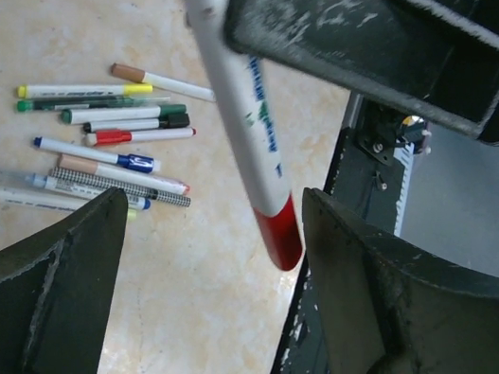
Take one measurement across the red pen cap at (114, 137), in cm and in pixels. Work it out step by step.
Actual size ≈ 3.1 cm
Edges: (97, 137), (131, 137)
Size in the image = 131 − 97 = 34 px
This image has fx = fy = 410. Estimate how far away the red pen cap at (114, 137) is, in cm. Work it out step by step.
Distance = focal length × actual size / size in the image = 410 × 3.1 / 34 = 37.4 cm
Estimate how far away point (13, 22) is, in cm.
36.1
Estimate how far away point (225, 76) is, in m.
0.089
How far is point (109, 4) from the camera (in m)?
0.416
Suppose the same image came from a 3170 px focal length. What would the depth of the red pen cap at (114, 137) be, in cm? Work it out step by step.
Distance = focal length × actual size / size in the image = 3170 × 3.1 / 34 = 289.0 cm
